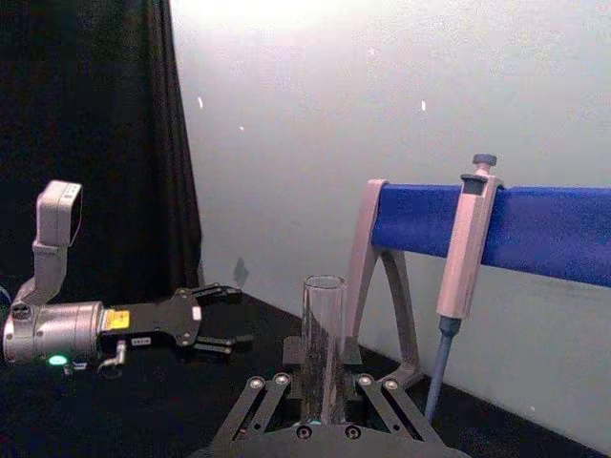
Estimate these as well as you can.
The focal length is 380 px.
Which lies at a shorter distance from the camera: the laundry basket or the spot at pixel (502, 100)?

No laundry basket in view

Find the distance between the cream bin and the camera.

Not in the image

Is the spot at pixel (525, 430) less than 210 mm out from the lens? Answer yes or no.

No

